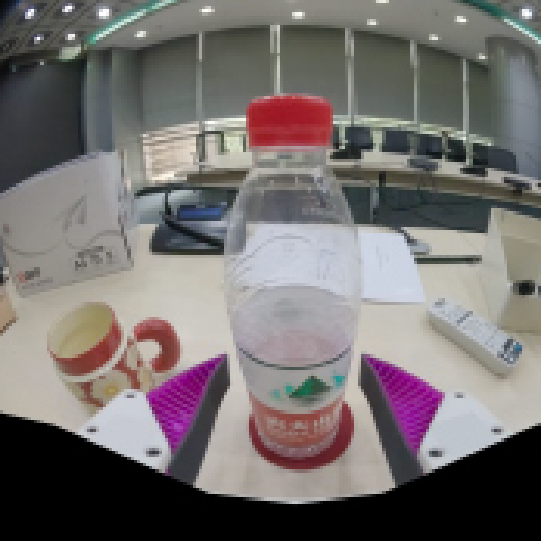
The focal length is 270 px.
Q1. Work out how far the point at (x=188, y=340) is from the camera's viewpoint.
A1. 307 mm

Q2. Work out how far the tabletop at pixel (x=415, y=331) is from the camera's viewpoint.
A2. 287 mm

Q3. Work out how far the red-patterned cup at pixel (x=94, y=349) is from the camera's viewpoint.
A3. 168 mm

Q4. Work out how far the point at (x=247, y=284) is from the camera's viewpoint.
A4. 102 mm

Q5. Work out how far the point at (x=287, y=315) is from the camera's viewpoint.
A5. 100 mm

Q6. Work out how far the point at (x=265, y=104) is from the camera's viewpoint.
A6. 80 mm

